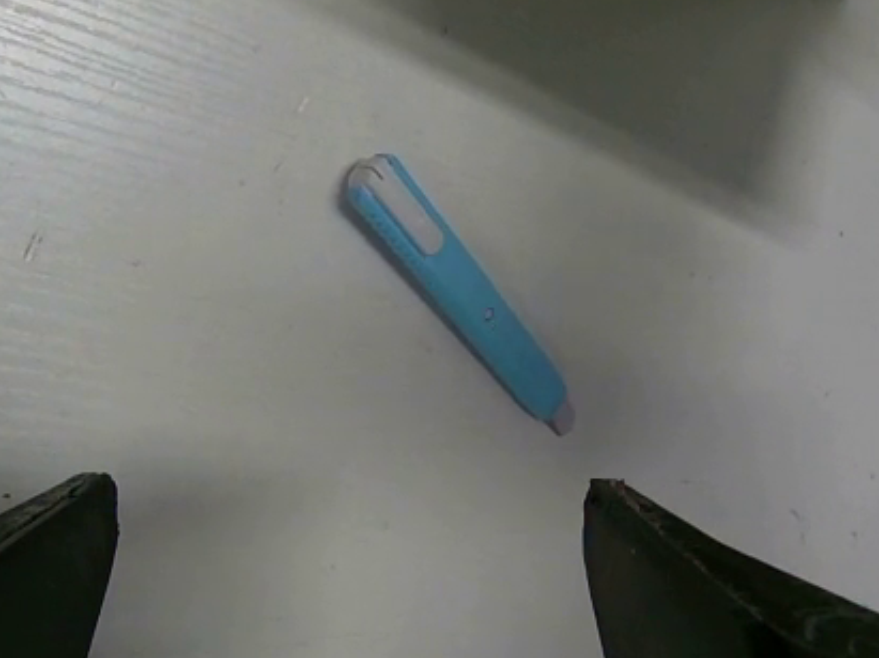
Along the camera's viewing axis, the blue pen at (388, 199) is 24.2 centimeters out.
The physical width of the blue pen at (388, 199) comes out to 1.8 centimeters.
